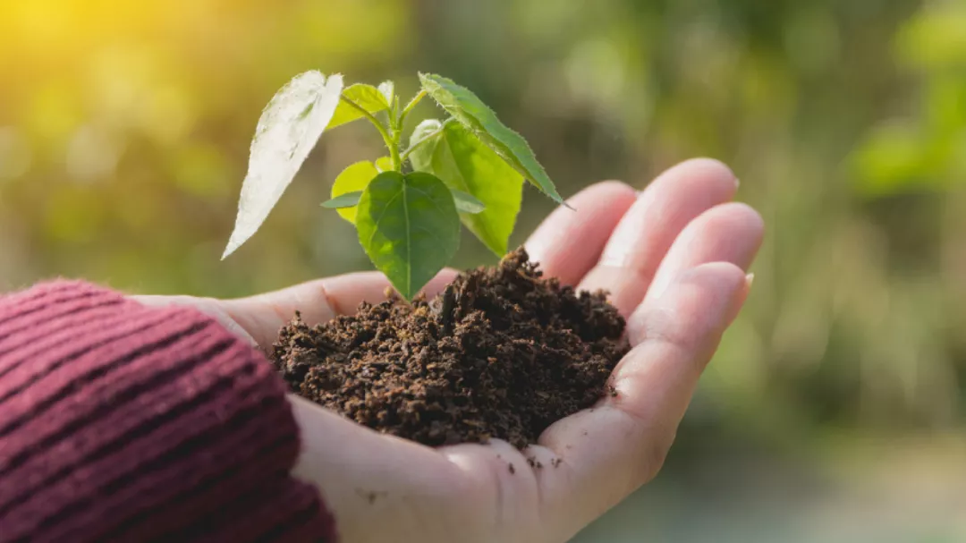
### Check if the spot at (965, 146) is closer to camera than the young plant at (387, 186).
No.

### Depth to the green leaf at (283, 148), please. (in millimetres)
Roughly 274 mm.

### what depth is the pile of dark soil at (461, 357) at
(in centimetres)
Roughly 29.2 cm.

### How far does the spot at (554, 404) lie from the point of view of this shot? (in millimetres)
Roughly 299 mm.

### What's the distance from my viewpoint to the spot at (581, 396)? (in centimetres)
Roughly 30.5 cm.

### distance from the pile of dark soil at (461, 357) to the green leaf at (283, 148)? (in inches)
Roughly 2.6 in.

